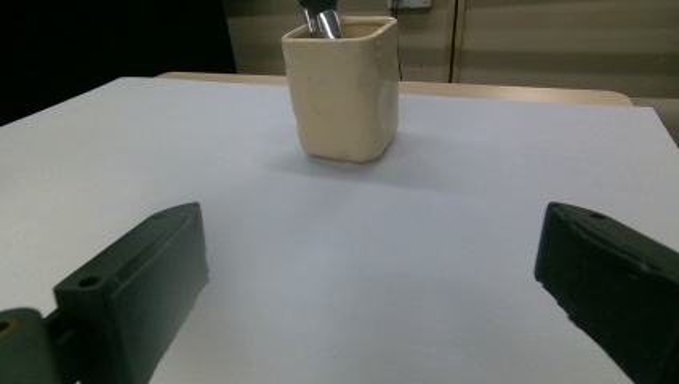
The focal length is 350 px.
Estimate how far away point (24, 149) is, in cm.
42.4
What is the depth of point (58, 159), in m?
0.393
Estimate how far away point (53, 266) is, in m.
0.250
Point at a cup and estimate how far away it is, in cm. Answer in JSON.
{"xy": [343, 69], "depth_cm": 26.2}
